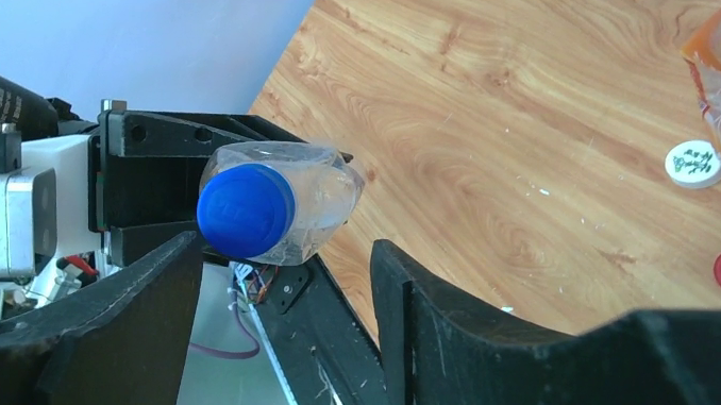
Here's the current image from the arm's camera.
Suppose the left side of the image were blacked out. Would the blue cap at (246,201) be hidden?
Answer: yes
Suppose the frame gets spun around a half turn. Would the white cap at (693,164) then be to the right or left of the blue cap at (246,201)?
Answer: left
